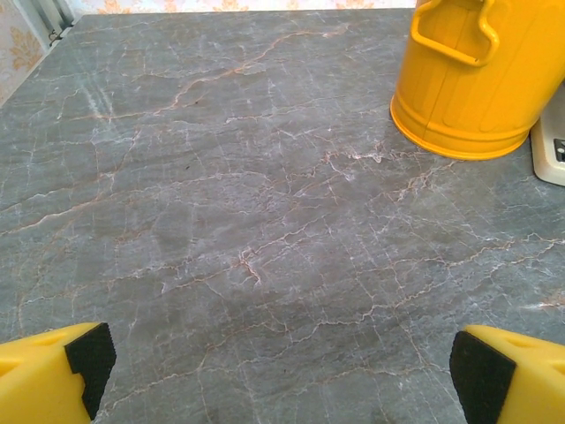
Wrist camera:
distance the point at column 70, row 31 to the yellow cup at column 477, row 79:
391 millimeters.
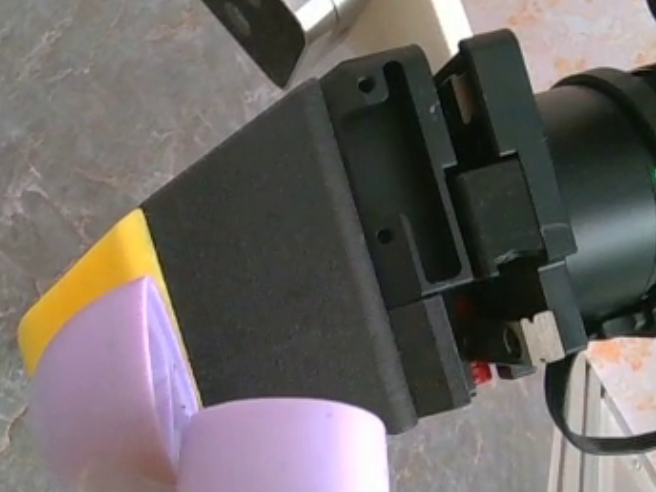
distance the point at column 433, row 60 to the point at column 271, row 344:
80 millimeters.
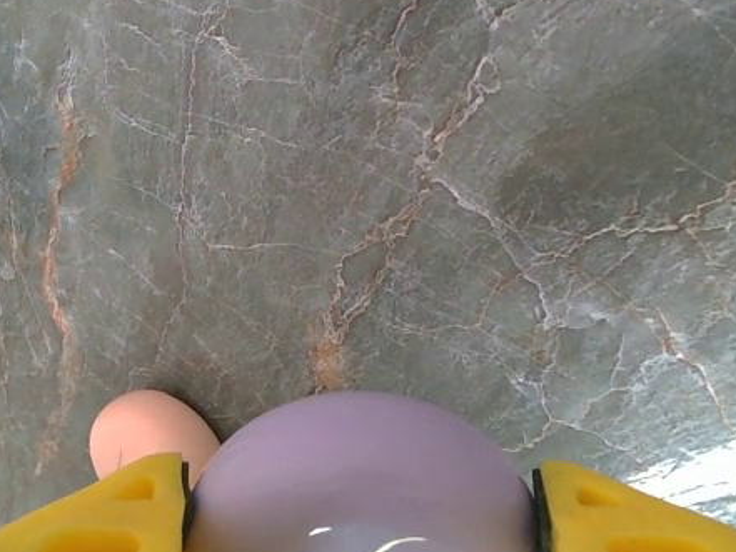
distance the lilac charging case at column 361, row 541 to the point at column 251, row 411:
130 millimeters.
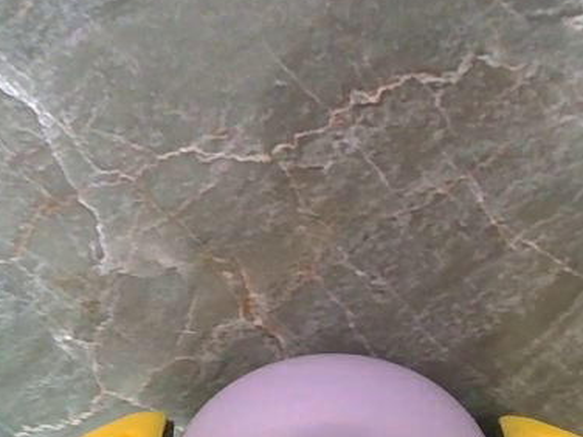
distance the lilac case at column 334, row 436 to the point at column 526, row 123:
46 millimeters.
